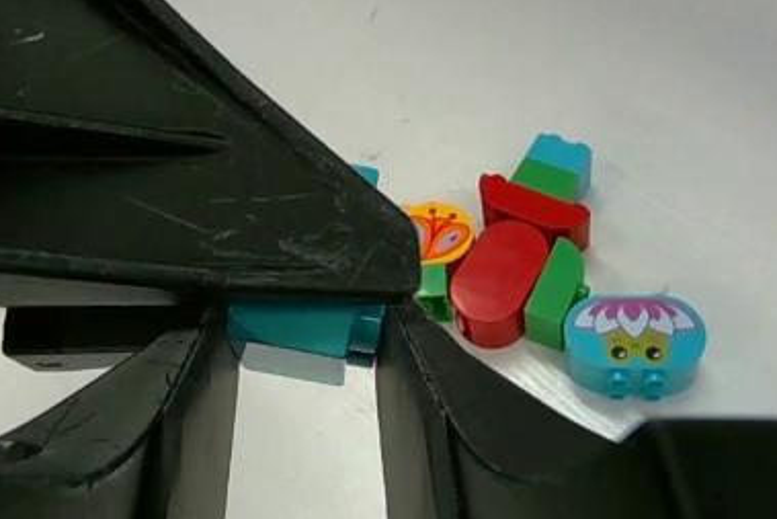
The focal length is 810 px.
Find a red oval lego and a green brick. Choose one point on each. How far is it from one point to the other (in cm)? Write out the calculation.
Red oval lego: pixel (491, 286), depth ≈ 40.8 cm
Green brick: pixel (560, 286), depth ≈ 39.9 cm
Offset across the image ≈ 3.2 cm
Depth offset = 40.8 - 39.9 = 0.9 cm
Straight-line distance = √(offset across the image² + depth offset²) = √(3.2² + 0.9²) = 3.3 cm
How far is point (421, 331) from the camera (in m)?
0.11
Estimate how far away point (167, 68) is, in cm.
12.4
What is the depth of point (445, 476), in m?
0.07
